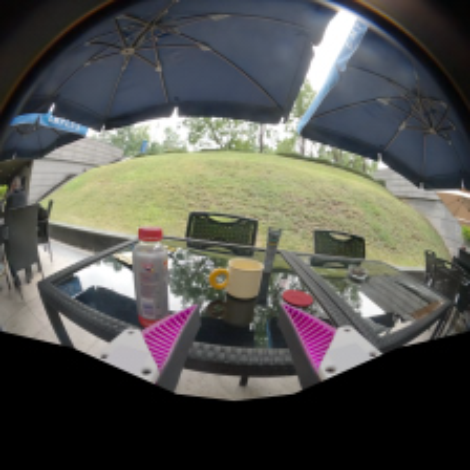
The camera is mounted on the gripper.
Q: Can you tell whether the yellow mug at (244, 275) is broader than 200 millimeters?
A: No.
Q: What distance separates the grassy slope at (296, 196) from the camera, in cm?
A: That's 396.2 centimeters.
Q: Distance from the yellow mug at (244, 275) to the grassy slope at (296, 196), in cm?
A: That's roughly 392.4 centimeters.
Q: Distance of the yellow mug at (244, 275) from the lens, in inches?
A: Looks like 16.5 inches.
